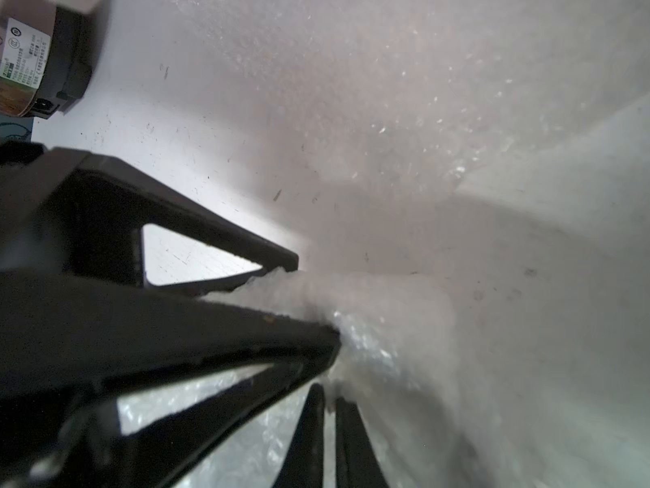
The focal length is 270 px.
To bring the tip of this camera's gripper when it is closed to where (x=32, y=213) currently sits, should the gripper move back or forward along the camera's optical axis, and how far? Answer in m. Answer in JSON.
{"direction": "back", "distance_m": 0.035}

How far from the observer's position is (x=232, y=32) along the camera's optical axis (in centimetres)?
19.0

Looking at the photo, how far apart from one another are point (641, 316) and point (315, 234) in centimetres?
13.6

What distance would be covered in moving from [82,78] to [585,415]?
1.511ft

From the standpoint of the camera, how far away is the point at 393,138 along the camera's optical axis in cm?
13.6

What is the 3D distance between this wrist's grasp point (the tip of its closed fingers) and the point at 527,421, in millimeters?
86

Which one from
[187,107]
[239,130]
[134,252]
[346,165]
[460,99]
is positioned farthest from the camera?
[187,107]

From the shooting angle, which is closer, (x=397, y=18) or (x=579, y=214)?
(x=579, y=214)

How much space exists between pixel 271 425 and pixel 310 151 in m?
0.138

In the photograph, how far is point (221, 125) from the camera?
194 millimetres

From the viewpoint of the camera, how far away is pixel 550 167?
4.20 inches

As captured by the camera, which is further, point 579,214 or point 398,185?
point 398,185

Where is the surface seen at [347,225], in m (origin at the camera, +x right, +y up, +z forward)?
(0.012, 0.009, 0.148)

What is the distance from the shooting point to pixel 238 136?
186mm

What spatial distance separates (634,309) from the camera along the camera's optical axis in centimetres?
9.6

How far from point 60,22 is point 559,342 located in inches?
17.07

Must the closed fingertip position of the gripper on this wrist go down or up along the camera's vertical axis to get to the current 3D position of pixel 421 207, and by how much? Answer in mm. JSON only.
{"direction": "up", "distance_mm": 66}

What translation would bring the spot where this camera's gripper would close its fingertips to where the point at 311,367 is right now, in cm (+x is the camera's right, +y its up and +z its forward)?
(-0.6, 1.3, -0.7)

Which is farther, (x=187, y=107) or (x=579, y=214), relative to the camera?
(x=187, y=107)

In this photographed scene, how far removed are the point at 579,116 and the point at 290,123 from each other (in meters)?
0.136

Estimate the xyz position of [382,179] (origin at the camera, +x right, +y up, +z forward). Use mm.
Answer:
(30, 31, 139)

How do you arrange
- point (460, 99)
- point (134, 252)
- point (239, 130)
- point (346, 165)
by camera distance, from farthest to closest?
point (239, 130)
point (346, 165)
point (460, 99)
point (134, 252)

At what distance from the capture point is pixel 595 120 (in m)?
0.101

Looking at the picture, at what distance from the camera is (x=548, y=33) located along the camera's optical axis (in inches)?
4.20

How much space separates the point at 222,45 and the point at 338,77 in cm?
10.3

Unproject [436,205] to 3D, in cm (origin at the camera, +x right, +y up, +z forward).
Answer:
(5.2, 1.7, 12.7)

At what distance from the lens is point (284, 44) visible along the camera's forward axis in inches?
6.61
